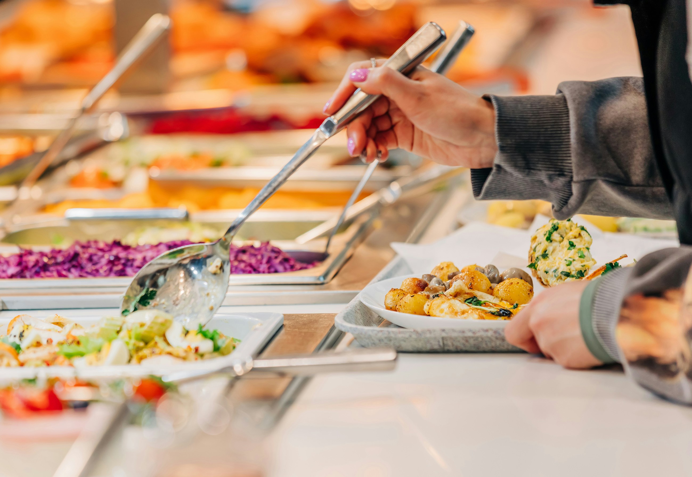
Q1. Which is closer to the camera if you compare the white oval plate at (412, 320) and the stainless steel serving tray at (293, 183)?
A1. Closer: the white oval plate

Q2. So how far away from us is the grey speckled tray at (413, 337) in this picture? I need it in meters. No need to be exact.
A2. Roughly 0.96 m.

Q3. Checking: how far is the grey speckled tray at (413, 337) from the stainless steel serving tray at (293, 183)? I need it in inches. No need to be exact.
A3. ~40 in

